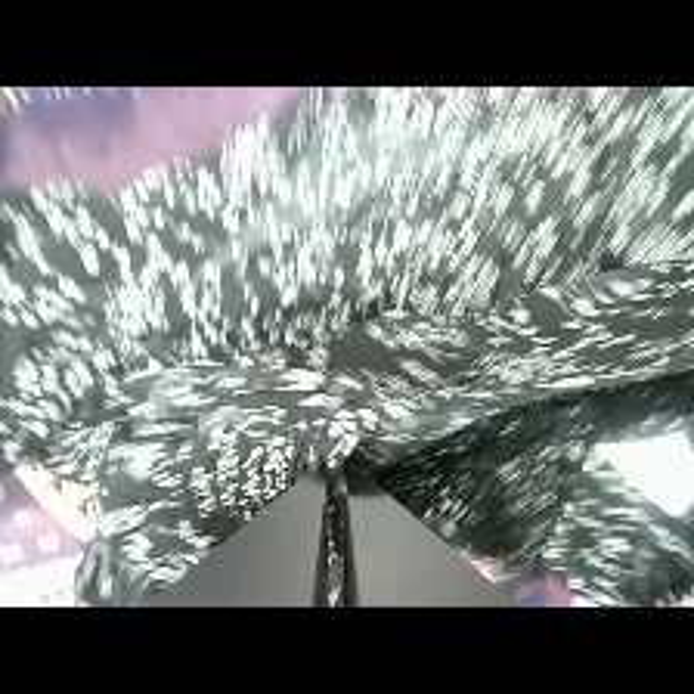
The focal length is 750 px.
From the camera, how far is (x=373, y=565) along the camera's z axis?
0.121 m

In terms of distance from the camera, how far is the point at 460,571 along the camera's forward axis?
111mm

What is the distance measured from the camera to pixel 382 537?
0.124 meters
